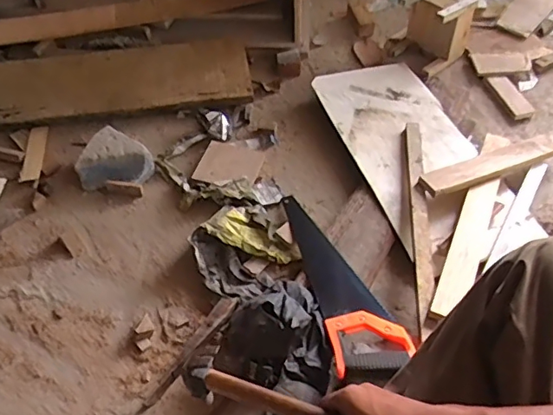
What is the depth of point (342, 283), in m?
0.896
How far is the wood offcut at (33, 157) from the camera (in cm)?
113.2
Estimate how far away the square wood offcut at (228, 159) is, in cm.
110.5
